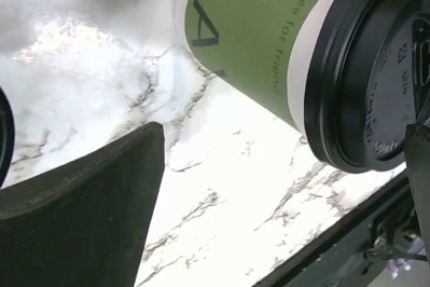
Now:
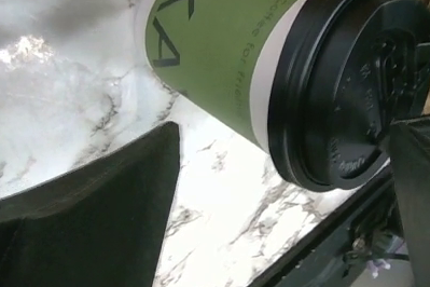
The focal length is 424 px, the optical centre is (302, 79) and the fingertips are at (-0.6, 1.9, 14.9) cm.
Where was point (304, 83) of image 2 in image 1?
[342, 63]
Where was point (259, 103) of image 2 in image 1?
[296, 81]
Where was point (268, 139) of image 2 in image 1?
[304, 119]
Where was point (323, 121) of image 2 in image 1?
[360, 102]
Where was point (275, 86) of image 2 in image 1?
[312, 66]
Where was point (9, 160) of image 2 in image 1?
[52, 129]
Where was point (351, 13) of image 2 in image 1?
out of view
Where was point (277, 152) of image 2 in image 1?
[313, 132]
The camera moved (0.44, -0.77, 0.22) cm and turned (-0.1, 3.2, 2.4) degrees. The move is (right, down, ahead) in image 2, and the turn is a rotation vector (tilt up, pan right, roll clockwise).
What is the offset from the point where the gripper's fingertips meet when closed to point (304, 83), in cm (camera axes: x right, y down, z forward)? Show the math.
In image 1: (342, 63)
Lens distortion: small
With the camera's turn undone = (342, 63) rotated by (0.1, -3.2, -2.4) degrees = (318, 61)
Disparity in y = 61 − 83 = -22 px
Pixels from centre = 61 − 79 = -18 px
Depth = (focal length × move down − pixels from centre × move ahead) ÷ disparity = (424 × (-0.77) − (-18) × 0.22) ÷ (-22) = (-326.48 − (-3.96)) ÷ (-22) = -322.52 ÷ (-22) = 14.7 cm
Right of the camera = (x − centre x) × depth ÷ focal length = (304 − 302) × 14.7 ÷ 424 = 0.1 cm
Down from the camera = (y − centre y) × depth ÷ focal length = (83 − 79) × 14.7 ÷ 424 = 0.1 cm
From the fingertips = (right, down, depth) − fingertips = (0.1, 0.1, 14.7) − (-0.6, 1.9, 14.9) = (0.7, -1.8, -0.2) cm
Is that point where the fingertips would close? maybe
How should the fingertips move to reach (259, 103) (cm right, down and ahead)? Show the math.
In image 1: (296, 81)
Lens distortion: small
With the camera's turn undone = (296, 81) rotated by (0.1, -3.2, -2.4) degrees = (272, 81)
Disparity in y = 81 − 103 = -22 px
Pixels from centre = 81 − 79 = 2 px
Depth = (focal length × move down − pixels from centre × move ahead) ÷ disparity = (424 × (-0.77) − 2 × 0.22) ÷ (-22) = (-326.48 − 0.44) ÷ (-22) = -326.92 ÷ (-22) = 14.9 cm
Right of the camera = (x − centre x) × depth ÷ focal length = (259 − 302) × 14.9 ÷ 424 = -1.5 cm
Down from the camera = (y − centre y) × depth ÷ focal length = (103 − 79) × 14.9 ÷ 424 = 0.8 cm
From the fingertips = (right, down, depth) − fingertips = (-1.5, 0.8, 14.9) − (-0.6, 1.9, 14.9) = (-0.9, -1.1, 0.0) cm
Is that point where the fingertips would close? maybe
